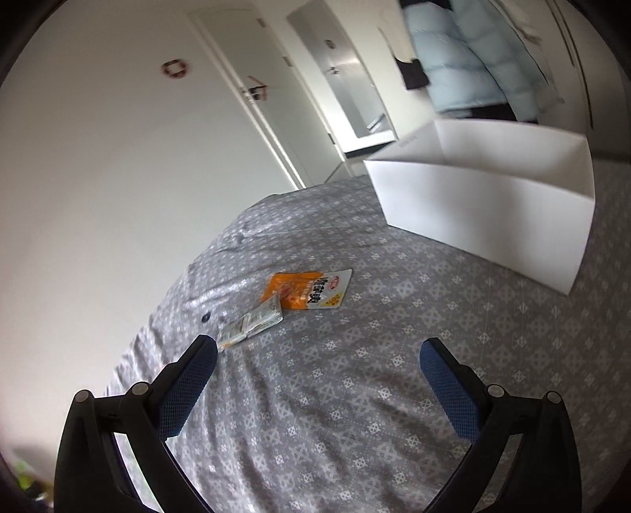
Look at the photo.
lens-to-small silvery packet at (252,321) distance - 0.347 meters
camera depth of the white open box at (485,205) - 0.189 meters
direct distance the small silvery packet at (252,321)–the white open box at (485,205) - 0.334 meters
